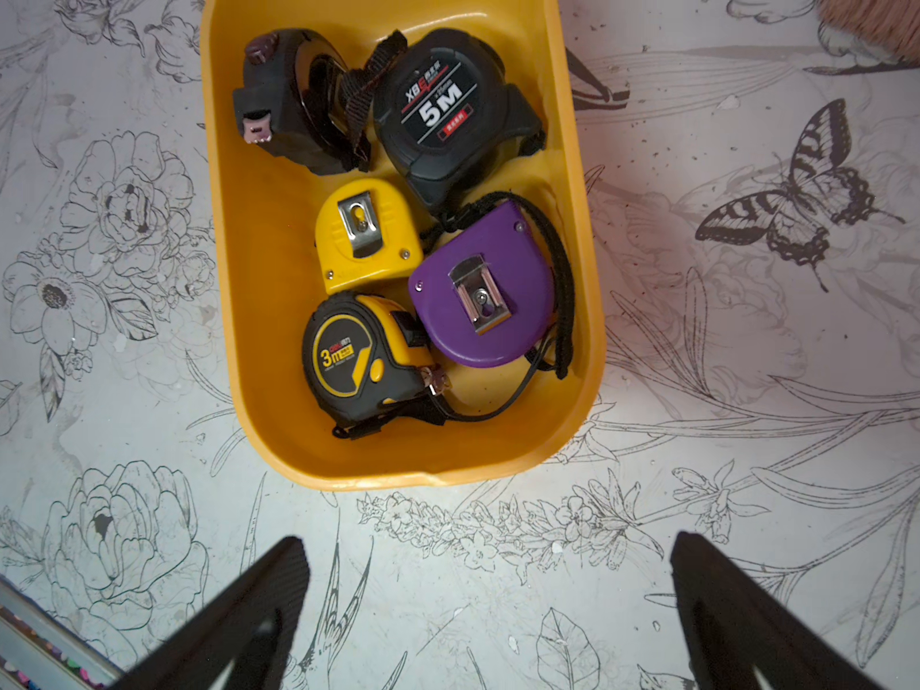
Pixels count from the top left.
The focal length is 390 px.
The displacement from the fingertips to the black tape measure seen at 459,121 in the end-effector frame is 1.6 centimeters left, 9.1 centimeters up and 14.3 centimeters forward.
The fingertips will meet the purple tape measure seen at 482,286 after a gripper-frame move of 0.5 centimeters left, 2.5 centimeters up and 11.6 centimeters forward.
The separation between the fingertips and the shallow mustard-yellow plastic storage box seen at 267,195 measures 19.8 centimeters.
